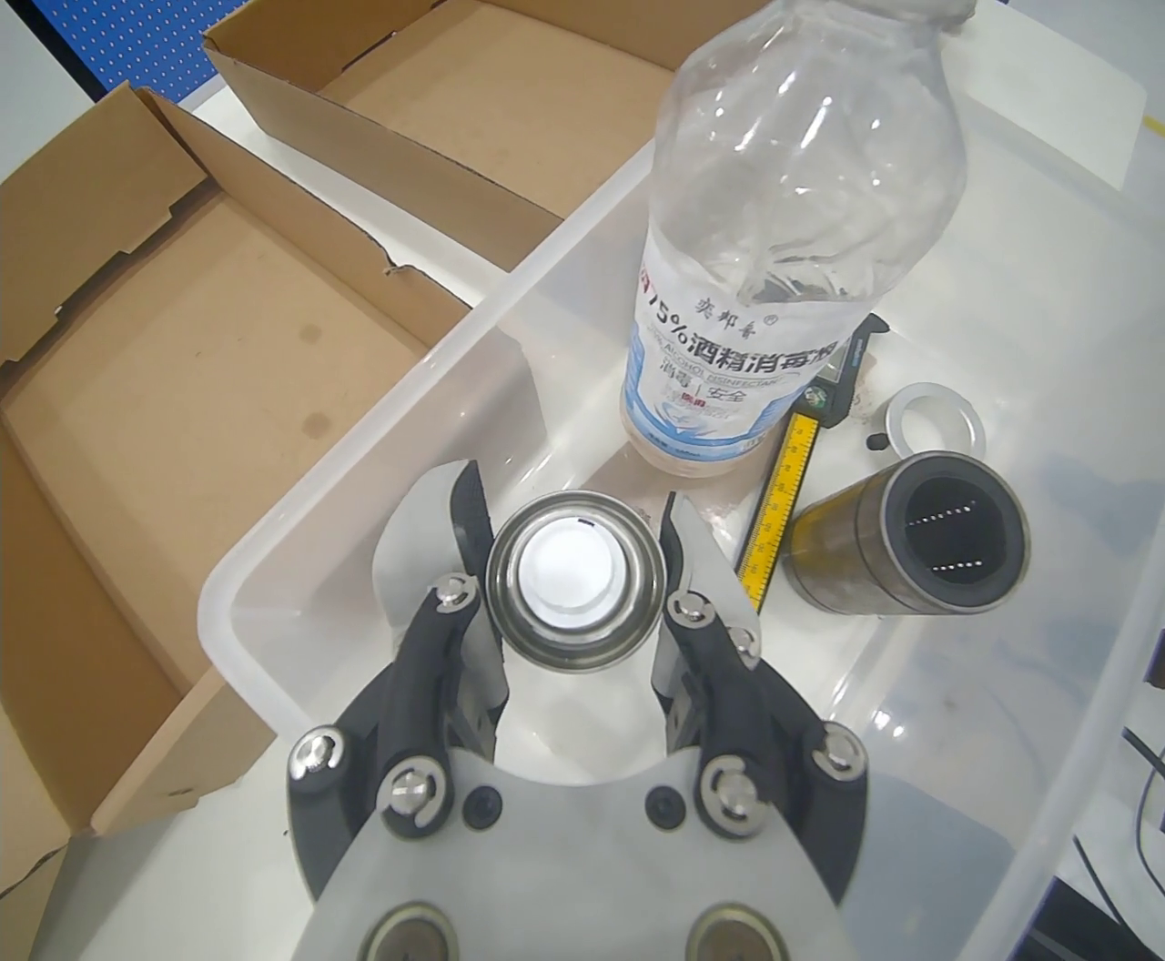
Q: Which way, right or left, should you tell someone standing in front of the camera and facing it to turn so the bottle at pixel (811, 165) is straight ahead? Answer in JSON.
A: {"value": "left"}
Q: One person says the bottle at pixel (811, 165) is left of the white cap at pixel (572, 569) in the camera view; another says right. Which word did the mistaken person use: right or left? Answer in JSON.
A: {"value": "left"}
